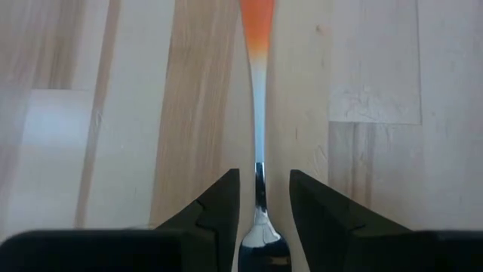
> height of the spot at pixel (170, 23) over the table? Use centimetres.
Around 0.0 centimetres.
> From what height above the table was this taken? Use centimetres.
Around 12.4 centimetres.
